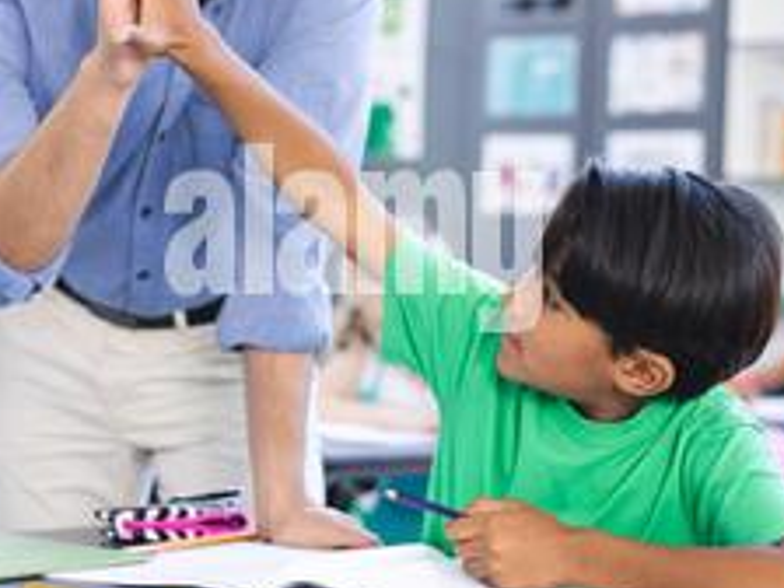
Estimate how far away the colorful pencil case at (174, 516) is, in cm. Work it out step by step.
Endpoints: (99, 530), (247, 513)
Physical size ≈ 11.6 cm
Size in the image = √((247 - 99)² + (530 - 513)²) = 149 px
Focal length ≈ 2080 px
Distance = focal length × physical size / size in the image = 2080 × 11.6 / 149 = 161.9 cm
